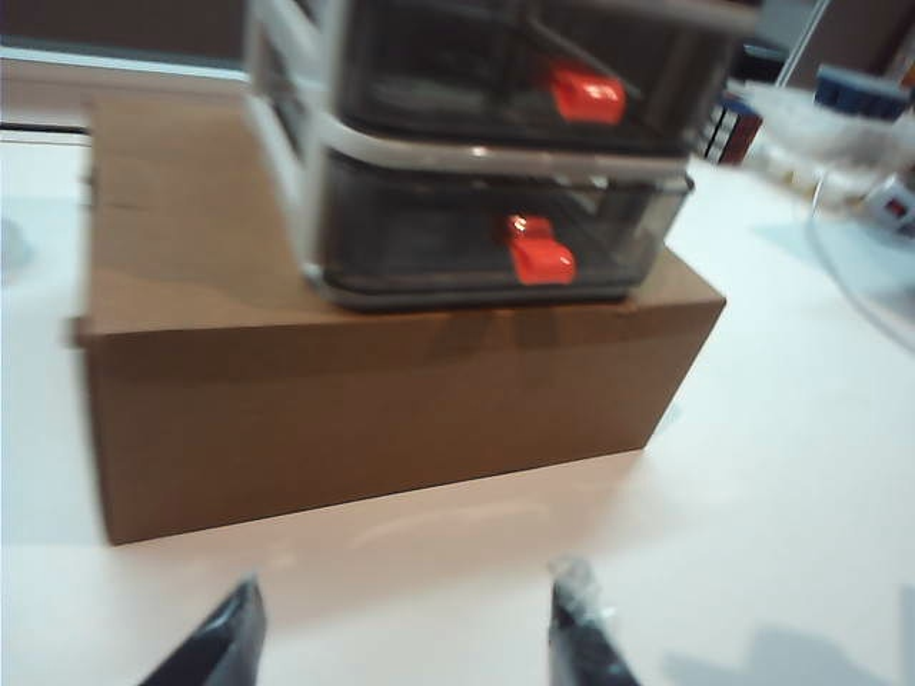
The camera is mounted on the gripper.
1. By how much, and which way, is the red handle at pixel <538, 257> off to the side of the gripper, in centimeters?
3.1 centimeters right to line up with the red handle at pixel <538, 257>.
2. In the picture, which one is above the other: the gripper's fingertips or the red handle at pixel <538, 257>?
In the picture, the red handle at pixel <538, 257> is above the gripper's fingertips.
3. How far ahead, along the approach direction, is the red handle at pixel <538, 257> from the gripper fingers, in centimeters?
14.2 centimeters ahead.
